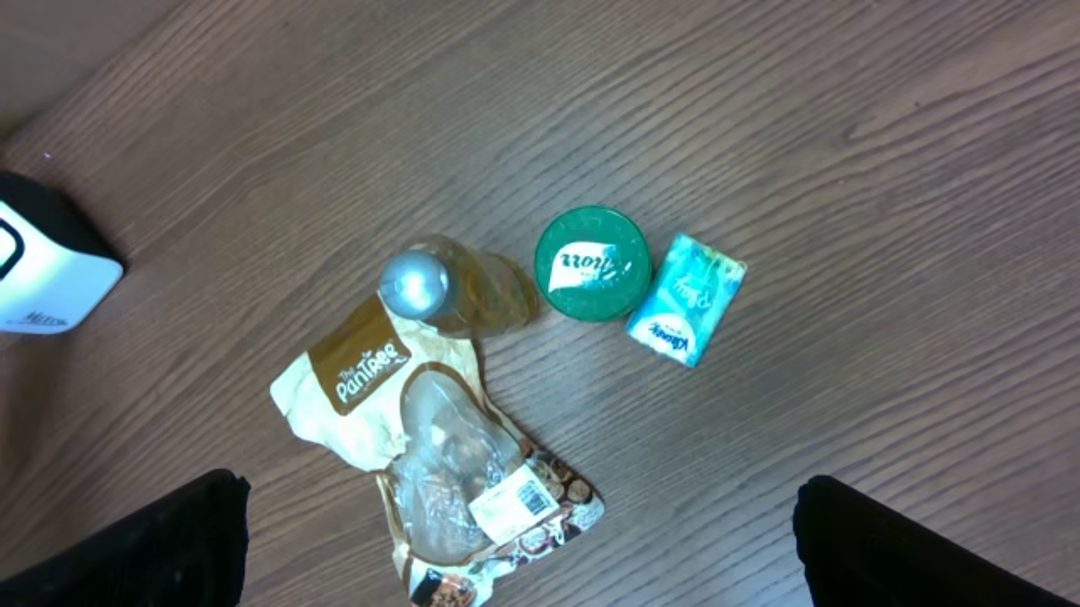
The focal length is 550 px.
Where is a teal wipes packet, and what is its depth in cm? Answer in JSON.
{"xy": [677, 317], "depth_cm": 35.1}
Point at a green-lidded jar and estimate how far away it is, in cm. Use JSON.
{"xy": [594, 263], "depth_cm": 29.9}
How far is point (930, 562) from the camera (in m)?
0.065
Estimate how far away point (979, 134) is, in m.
0.344
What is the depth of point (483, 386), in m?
0.401
